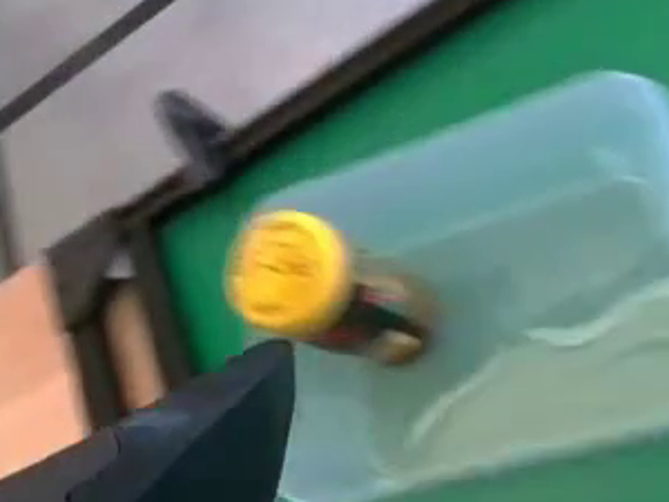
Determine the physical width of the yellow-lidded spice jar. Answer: ~4.6 cm
